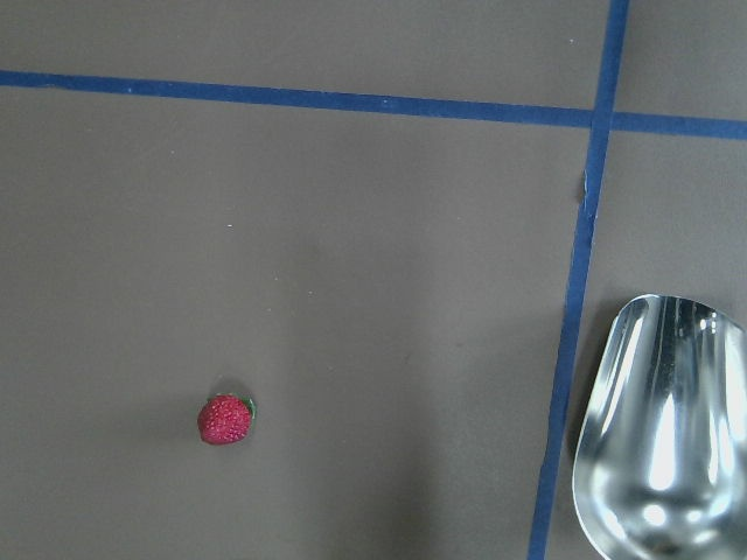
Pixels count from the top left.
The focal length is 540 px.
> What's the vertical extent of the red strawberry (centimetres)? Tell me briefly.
Its top is 2.7 cm up.
